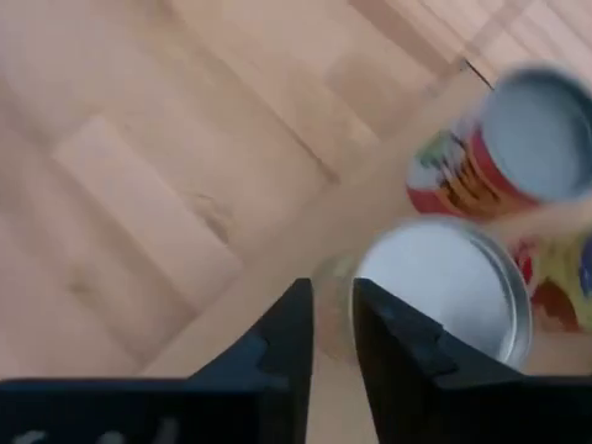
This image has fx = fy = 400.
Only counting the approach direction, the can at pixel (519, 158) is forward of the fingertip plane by 0.08 m.
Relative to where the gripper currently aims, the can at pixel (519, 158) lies 0.08 m right and 0.02 m up.
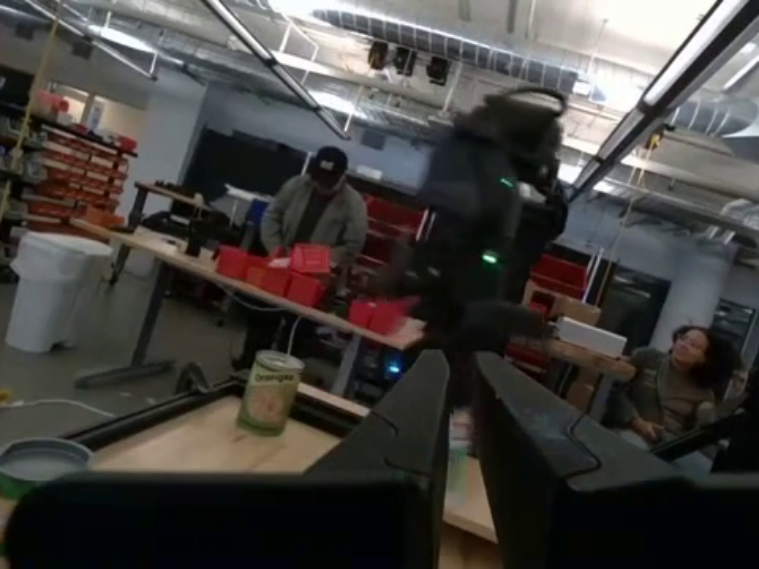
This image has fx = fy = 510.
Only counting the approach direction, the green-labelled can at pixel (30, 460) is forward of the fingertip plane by 0.22 m.
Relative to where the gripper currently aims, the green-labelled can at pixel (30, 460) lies 0.30 m left and 0.20 m down.
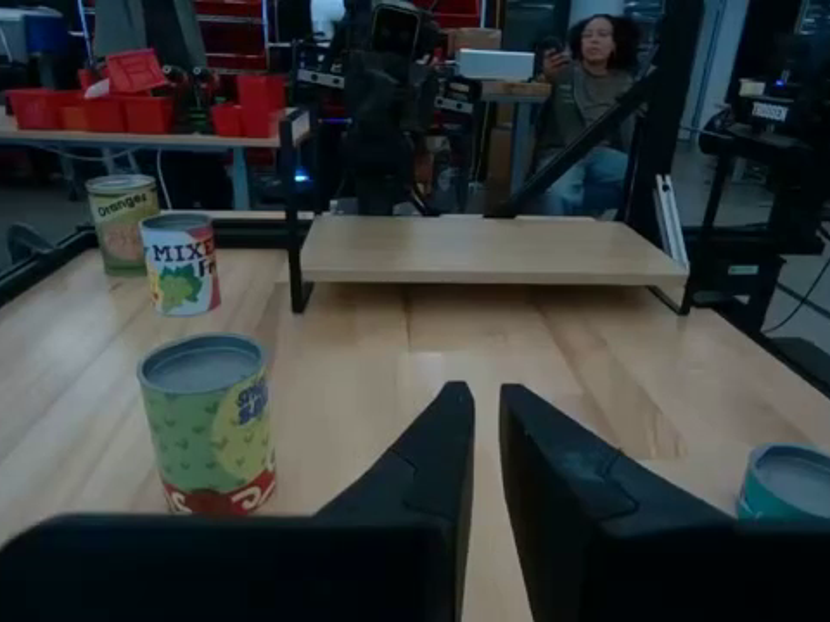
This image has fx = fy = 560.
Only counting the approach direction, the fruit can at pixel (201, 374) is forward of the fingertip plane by 0.18 m.
